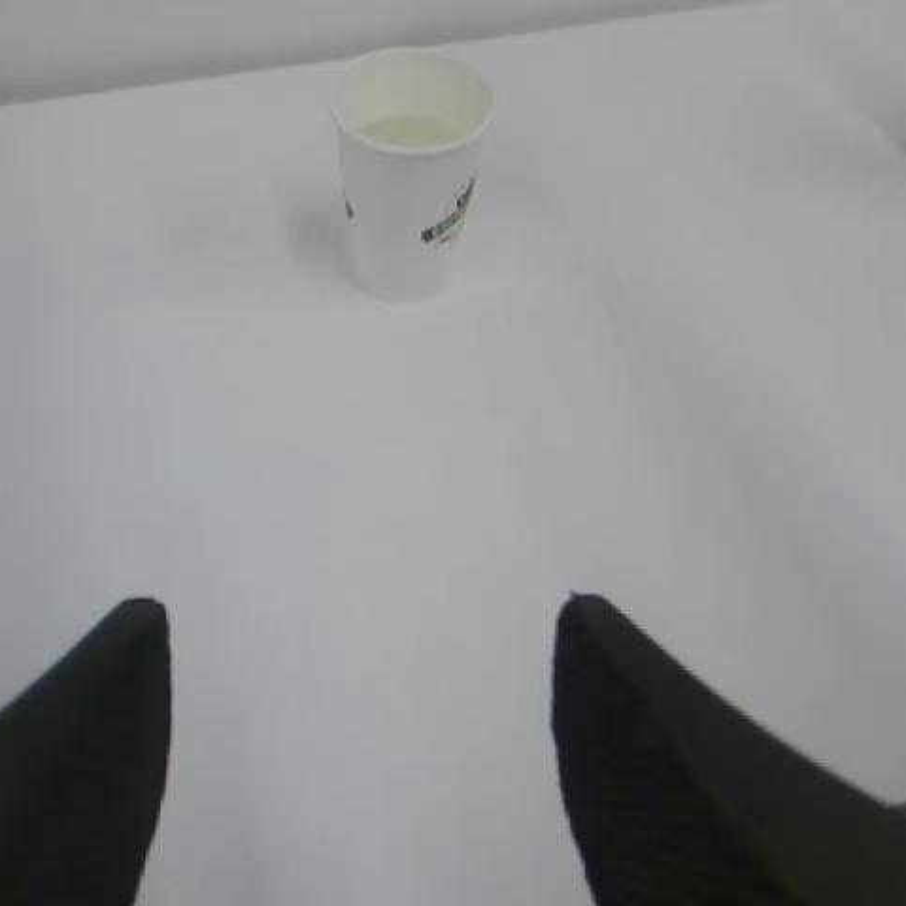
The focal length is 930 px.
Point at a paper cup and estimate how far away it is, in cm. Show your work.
Location: (410, 108)
Opposite edges: (367, 290), (425, 50)
Apparent span = √((425 - 367)² + (290 - 50)²) = 247 px
Physical span ≈ 12.9 cm
Distance from the camera = focal length × physical span / apparent span = 930 × 12.9 / 247 = 48.6 cm
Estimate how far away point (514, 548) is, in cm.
42.8
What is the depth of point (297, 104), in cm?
65.0
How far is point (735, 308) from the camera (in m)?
0.523
